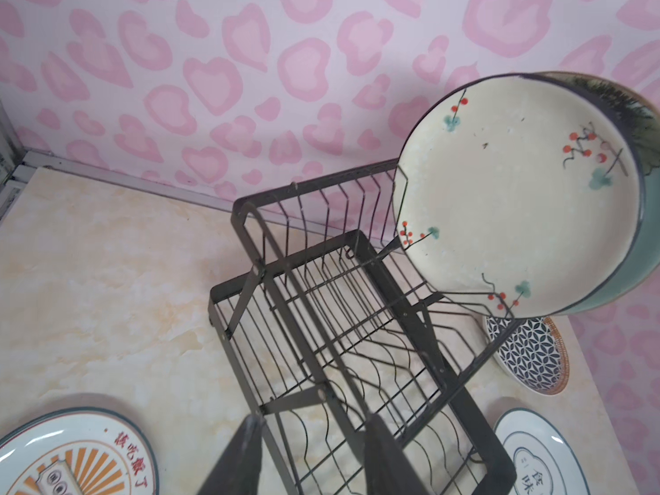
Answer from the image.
To grasp the cream plate at (519,193), the jaws have to slide right.
Along the tool axis, the cream plate at (519,193) sits beyond the tool tip by 0.188 m.
